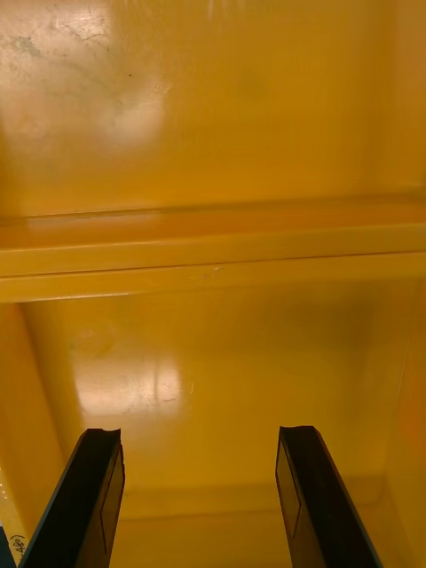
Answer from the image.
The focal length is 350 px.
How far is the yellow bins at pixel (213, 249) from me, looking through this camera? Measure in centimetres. The depth is 18.3cm.
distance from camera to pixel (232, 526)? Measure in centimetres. Approximately 33.7cm.
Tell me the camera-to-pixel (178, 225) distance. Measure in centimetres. Around 20.4cm.
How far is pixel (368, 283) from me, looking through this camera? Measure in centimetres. 26.0cm or so.
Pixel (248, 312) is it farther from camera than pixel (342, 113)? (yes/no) yes
